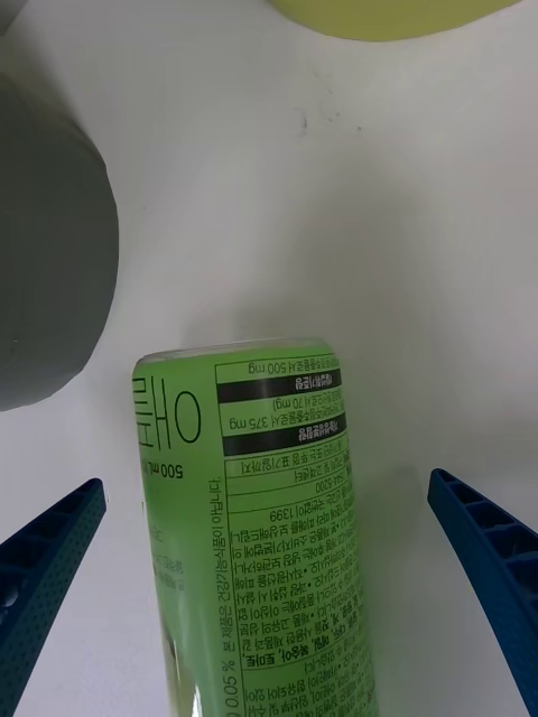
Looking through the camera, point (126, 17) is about 193 millimetres away.
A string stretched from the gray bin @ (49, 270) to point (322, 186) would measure 107 millimetres.
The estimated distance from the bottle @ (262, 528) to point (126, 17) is 220 millimetres.
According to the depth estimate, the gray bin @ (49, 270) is 167 millimetres from the camera.
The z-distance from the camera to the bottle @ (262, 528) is 107 millimetres.
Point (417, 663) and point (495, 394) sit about 97 millimetres from each other.
